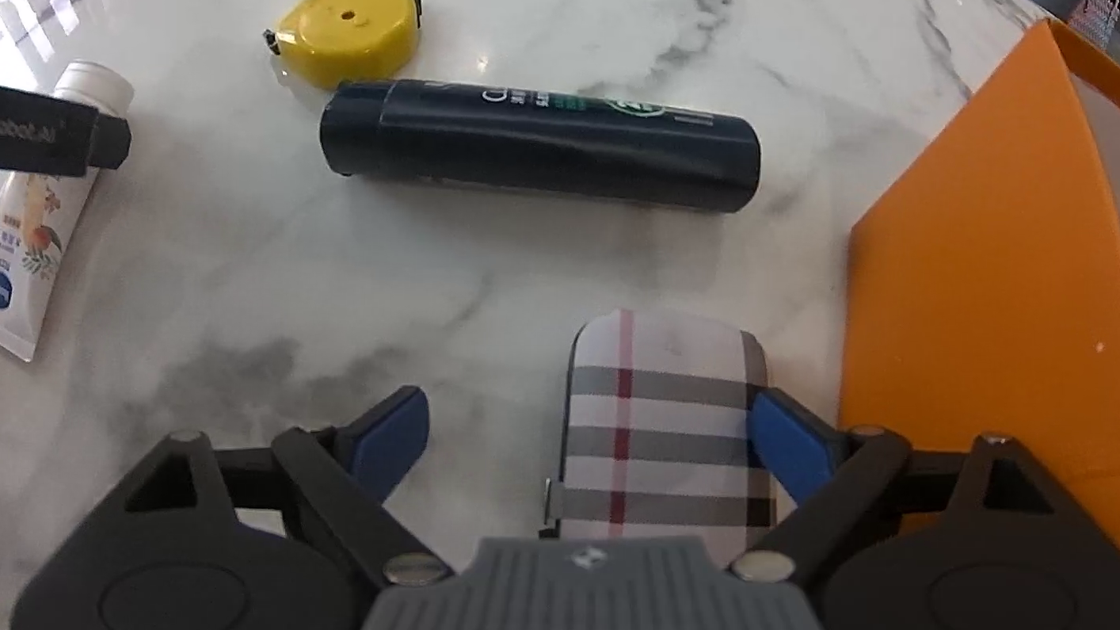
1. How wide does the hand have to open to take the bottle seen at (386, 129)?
roughly 2.9 centimetres
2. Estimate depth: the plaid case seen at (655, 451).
14.0 centimetres or so.
